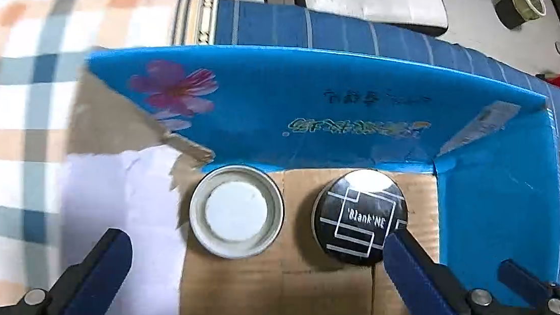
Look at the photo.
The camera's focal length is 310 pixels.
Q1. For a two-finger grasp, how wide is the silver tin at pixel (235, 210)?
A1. 6.5cm.

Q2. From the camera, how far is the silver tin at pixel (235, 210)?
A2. 20.8cm.

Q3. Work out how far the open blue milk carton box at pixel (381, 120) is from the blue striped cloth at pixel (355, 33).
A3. 12.1cm.

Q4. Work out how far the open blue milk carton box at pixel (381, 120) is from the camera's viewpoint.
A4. 18.9cm.

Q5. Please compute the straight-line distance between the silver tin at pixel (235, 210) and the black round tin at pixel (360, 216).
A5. 9.2cm.

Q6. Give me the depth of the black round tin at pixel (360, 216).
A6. 21.6cm.

